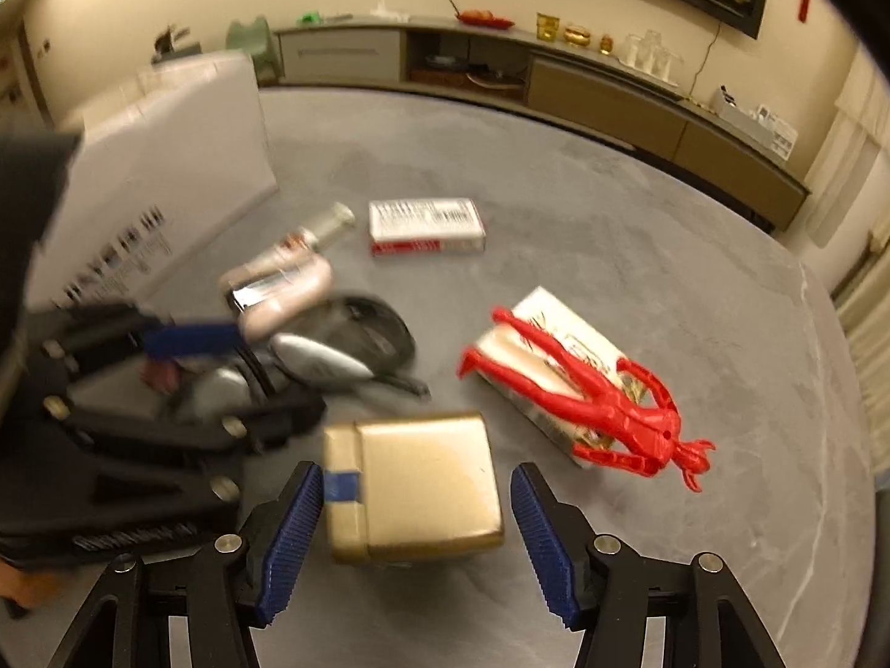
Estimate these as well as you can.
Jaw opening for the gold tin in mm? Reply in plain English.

Measured across, the gold tin comes to 53 mm.

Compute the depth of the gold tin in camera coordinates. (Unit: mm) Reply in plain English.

From the viewpoint of this photo, the gold tin is 111 mm away.

